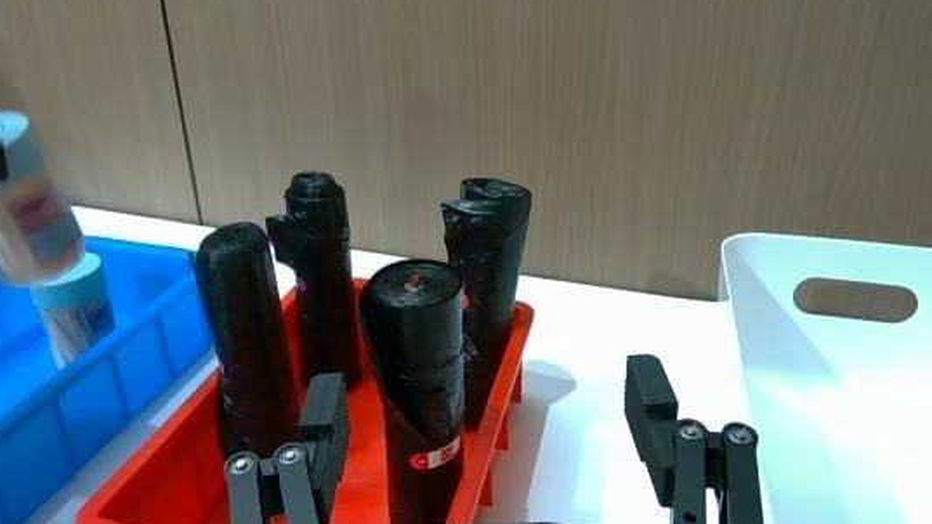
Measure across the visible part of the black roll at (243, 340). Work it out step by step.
True span ≈ 3.6 cm
Edge pixels: (216, 345), (283, 334)
Span in the image = √((283 − 216)² + (345 − 334)²) = 68 px
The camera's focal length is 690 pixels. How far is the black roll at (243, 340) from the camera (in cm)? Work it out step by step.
Depth = focal length × true span ÷ span in the image = 690 × 3.6 ÷ 68 = 36.5 cm
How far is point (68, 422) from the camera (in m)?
0.415
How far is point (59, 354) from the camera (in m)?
0.509
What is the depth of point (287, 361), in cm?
39.9
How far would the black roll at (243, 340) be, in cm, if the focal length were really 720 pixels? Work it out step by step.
Depth = focal length × true span ÷ span in the image = 720 × 3.6 ÷ 68 = 38.1 cm
